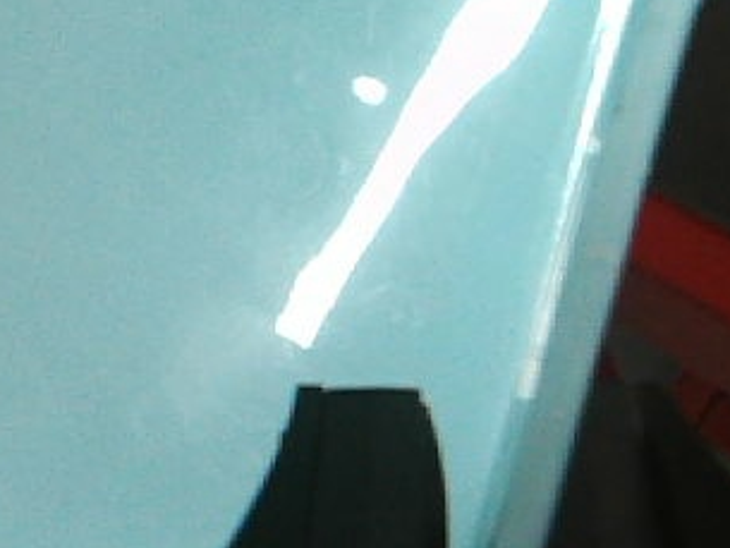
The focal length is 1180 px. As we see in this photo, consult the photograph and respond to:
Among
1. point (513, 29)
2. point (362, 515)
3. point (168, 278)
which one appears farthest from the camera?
point (168, 278)

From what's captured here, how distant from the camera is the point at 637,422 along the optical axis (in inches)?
3.93

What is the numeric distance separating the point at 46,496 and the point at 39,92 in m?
0.07

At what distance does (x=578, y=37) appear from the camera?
6.81 inches

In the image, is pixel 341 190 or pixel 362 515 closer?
pixel 362 515

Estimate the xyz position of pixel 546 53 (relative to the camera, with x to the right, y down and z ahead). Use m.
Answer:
(0.027, -0.033, 0.175)

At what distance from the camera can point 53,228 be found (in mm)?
204

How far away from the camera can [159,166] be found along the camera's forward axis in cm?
19.7

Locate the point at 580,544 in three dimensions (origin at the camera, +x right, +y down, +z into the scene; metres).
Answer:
(0.016, 0.020, 0.088)

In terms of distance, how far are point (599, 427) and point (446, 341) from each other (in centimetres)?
8.4

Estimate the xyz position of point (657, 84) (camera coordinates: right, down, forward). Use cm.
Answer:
(2.7, -1.7, 10.7)

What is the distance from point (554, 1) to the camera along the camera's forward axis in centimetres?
17.4

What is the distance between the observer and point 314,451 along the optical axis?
0.10m

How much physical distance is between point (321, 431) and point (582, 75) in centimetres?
9.0

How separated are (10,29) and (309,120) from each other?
0.186 ft

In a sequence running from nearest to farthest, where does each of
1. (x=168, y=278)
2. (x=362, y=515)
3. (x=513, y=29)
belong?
(x=362, y=515) < (x=513, y=29) < (x=168, y=278)

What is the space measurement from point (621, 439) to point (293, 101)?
105 millimetres

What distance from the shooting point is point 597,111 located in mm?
170

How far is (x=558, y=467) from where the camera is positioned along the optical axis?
9.4cm

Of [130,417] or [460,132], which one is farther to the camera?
[130,417]

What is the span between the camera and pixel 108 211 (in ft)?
0.66
